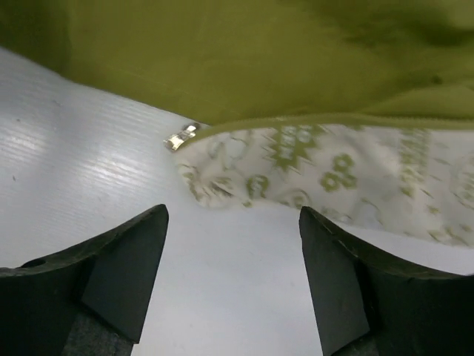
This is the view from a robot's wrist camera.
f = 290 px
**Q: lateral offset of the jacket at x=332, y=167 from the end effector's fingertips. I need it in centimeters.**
right: 8.1

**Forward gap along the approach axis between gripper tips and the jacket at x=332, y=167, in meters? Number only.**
0.084

